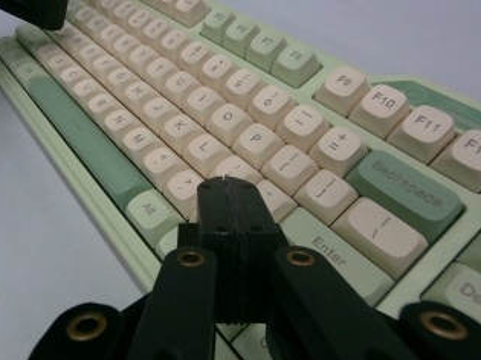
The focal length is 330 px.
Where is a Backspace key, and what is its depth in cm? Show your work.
Location: (406, 189)
Endpoints: (391, 211), (419, 173)
Size in pixels = √((419 − 391)² + (211 − 173)²) = 47 px
Actual size ≈ 1.7 cm
Depth = focal length × actual size / size in pixels = 330 × 1.7 / 47 = 11.9 cm
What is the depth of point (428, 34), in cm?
20.7
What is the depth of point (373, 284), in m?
0.11
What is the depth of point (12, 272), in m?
0.17
